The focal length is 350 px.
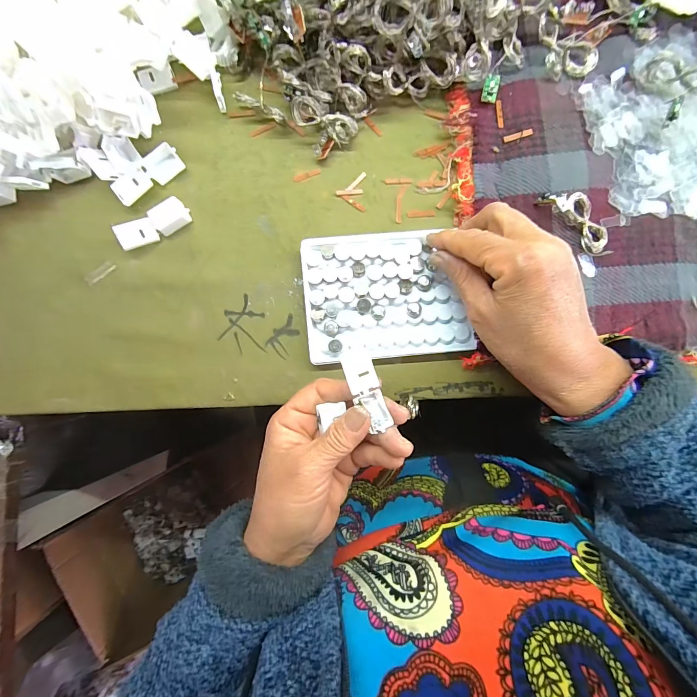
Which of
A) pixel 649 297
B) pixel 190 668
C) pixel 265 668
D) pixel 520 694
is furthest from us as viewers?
pixel 649 297

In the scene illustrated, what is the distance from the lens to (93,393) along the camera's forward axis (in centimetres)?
26.6

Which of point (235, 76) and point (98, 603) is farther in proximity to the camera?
point (98, 603)

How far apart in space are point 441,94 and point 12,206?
1.158 feet

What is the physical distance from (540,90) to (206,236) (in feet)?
0.937

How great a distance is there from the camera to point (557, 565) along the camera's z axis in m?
0.209

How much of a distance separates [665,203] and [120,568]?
119.7cm

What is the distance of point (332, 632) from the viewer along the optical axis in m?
0.208

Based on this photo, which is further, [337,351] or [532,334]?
[337,351]

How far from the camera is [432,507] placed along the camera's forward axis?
1.148ft

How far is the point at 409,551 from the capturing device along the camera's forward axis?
0.269 meters

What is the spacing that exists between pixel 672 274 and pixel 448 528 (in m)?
0.261

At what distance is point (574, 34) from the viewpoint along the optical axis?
26.8cm

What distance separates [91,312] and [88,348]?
1.08 inches

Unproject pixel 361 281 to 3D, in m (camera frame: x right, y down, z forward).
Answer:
(0.010, -0.051, 0.267)

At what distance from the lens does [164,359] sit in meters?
0.276

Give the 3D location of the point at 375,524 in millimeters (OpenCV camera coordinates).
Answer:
(28, 178, 357)

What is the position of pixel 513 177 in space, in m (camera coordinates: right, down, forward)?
(0.127, -0.131, 0.271)

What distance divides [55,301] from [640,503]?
0.436 meters

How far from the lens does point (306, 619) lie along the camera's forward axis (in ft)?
0.747

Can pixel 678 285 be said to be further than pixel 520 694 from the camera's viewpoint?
Yes

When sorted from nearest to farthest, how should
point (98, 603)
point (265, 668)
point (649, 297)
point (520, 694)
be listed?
point (520, 694) → point (265, 668) → point (649, 297) → point (98, 603)

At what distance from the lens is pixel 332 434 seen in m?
0.227
